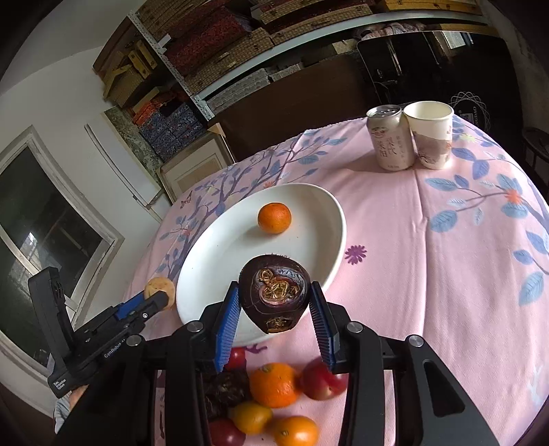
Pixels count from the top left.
* **farther from lens, the spot at pixel x=272, y=63 or the spot at pixel x=331, y=276:** The spot at pixel x=272, y=63.
* **real distance the spot at pixel x=247, y=78 to the spot at pixel x=272, y=63:** 173 mm.
* **the spot at pixel x=247, y=78 depth value:** 911 mm.
* **camera-to-spot at pixel x=434, y=342 distance:** 119 mm.
